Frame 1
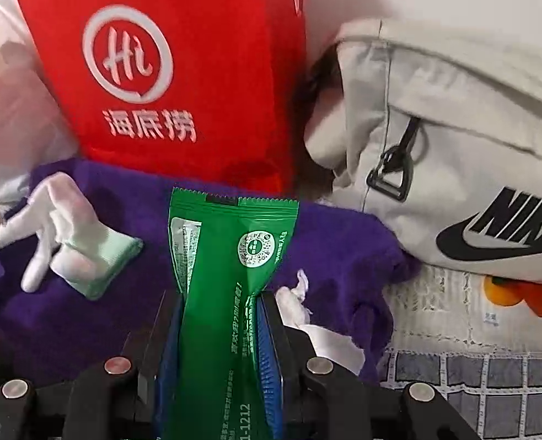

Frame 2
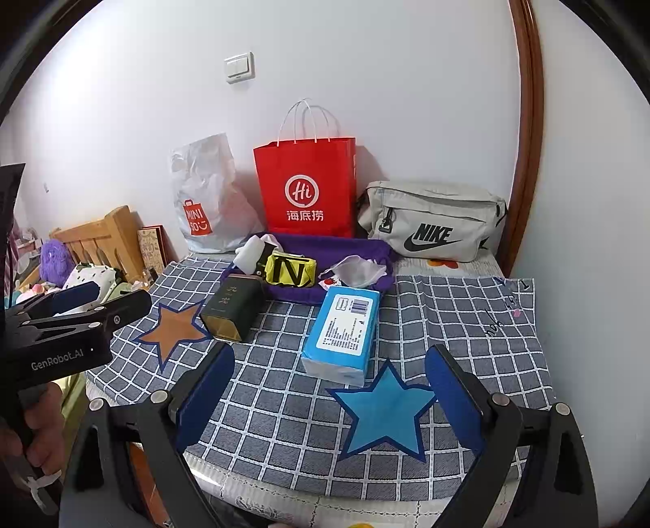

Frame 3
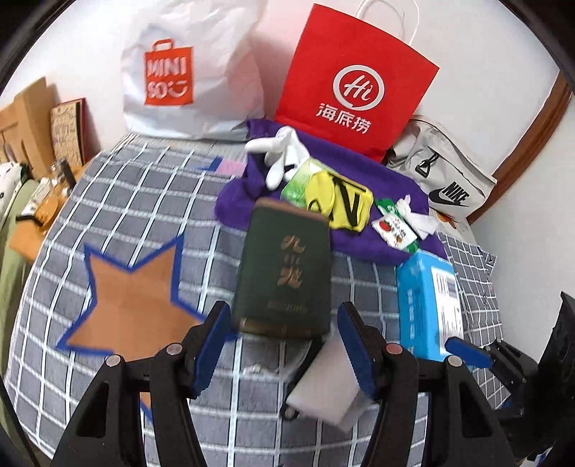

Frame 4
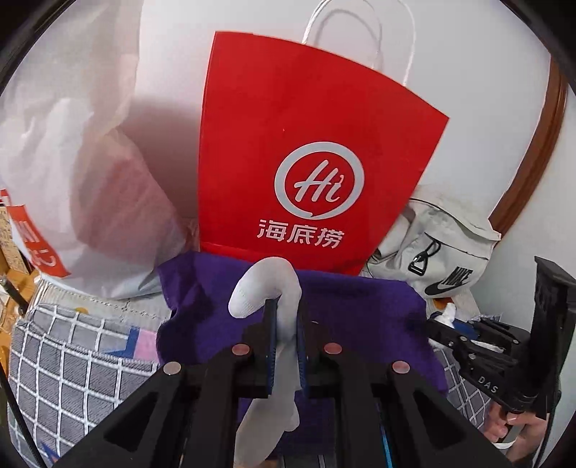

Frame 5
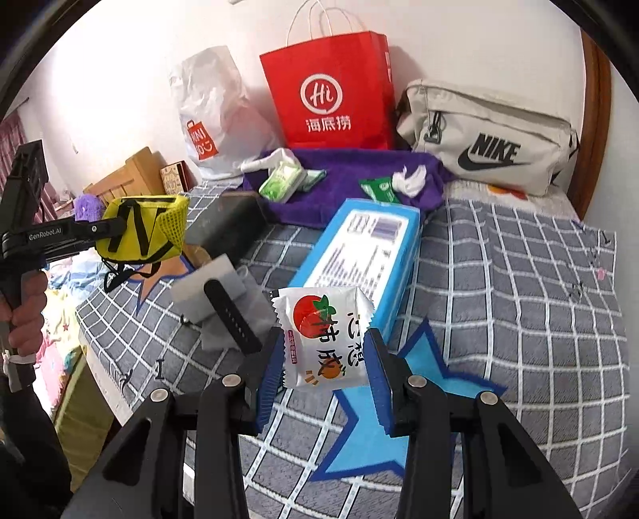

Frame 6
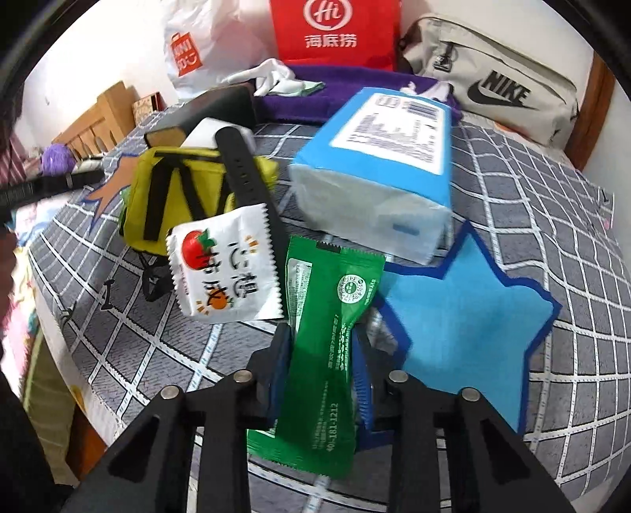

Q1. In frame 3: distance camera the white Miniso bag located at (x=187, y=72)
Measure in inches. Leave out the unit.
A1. 7.5

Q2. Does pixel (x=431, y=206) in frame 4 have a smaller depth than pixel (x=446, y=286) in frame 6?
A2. nope

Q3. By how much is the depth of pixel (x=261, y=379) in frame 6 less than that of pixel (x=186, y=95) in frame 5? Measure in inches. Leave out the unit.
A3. 11.2

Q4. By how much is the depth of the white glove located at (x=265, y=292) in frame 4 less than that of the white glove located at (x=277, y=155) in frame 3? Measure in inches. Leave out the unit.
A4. 7.0

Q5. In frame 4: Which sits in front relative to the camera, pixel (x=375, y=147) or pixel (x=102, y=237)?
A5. pixel (x=102, y=237)

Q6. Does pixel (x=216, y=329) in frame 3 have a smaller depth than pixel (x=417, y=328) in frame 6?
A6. yep

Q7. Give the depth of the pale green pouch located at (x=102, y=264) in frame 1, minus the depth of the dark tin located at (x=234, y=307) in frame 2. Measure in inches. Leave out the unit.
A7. -5.7

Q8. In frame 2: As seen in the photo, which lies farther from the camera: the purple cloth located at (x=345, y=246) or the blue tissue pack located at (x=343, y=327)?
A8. purple cloth

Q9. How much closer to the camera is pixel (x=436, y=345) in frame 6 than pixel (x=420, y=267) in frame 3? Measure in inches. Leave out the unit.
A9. 4.9

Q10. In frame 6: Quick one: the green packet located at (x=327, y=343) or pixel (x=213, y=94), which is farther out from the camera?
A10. pixel (x=213, y=94)

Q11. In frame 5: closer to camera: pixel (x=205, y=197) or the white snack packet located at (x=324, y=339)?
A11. white snack packet located at (x=324, y=339)

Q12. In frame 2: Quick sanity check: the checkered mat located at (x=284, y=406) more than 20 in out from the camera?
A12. nope

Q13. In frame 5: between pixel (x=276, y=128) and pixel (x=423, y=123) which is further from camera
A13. pixel (x=276, y=128)

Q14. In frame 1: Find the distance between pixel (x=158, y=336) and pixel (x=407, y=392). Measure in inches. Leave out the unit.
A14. 2.6

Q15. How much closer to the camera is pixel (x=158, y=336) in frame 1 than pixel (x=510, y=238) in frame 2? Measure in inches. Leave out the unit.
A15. 21.3

